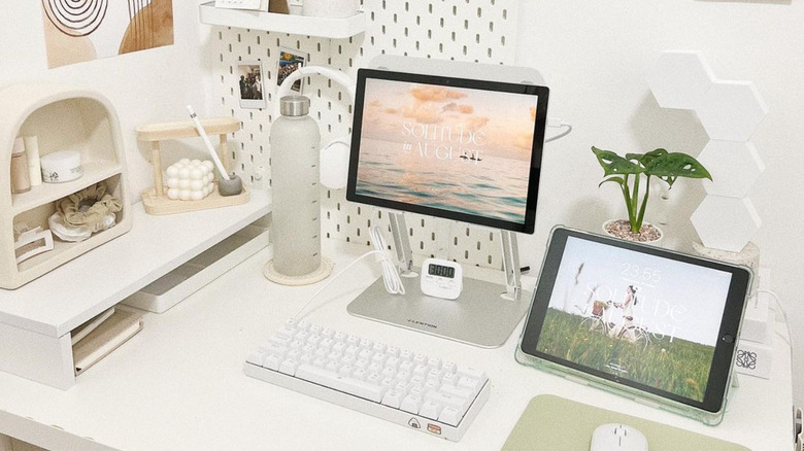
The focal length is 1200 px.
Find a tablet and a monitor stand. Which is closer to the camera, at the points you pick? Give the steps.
Tablet: at (638, 321), depth ≈ 142.0 cm
Monitor stand: at (445, 315), depth ≈ 156.3 cm
Depths: 142.0 < 156.3
Closer to the camera: tablet
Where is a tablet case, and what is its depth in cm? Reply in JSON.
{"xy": [612, 384], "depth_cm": 140.3}
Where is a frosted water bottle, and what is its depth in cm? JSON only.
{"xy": [296, 195], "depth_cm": 162.8}
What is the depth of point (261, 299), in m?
1.61
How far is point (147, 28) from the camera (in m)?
1.68
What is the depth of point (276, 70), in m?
1.75
